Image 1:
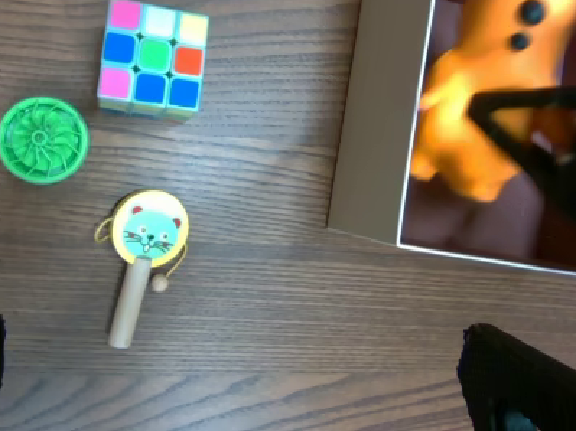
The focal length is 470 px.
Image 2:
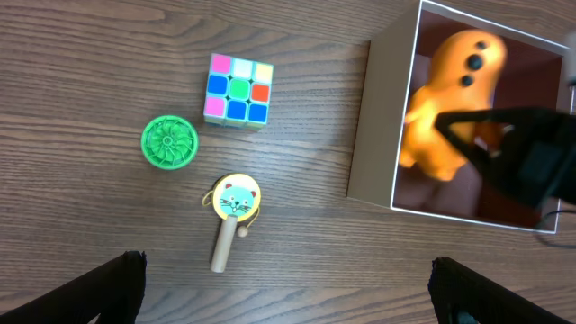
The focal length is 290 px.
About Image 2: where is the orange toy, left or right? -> Right.
